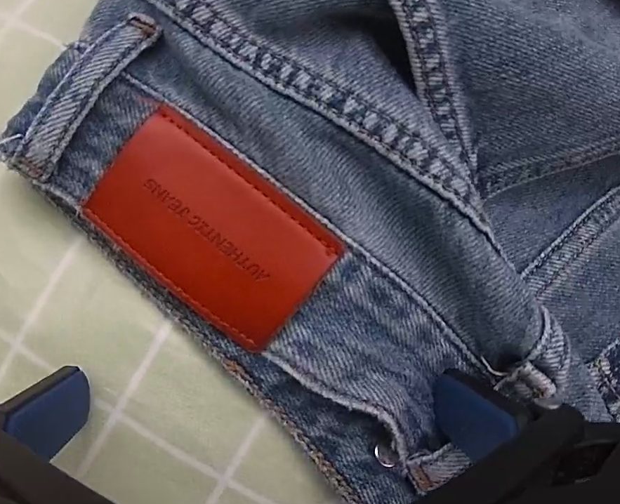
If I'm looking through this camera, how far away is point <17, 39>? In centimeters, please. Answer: The camera is 15.6 cm from point <17, 39>.
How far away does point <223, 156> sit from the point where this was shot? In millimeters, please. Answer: 134 mm or so.
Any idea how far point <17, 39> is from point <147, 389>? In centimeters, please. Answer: The distance is about 13.2 cm.
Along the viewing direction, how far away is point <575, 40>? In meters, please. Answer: Close to 0.131 m.
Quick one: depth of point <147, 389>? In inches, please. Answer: Close to 5.6 in.
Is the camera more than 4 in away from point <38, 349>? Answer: Yep.
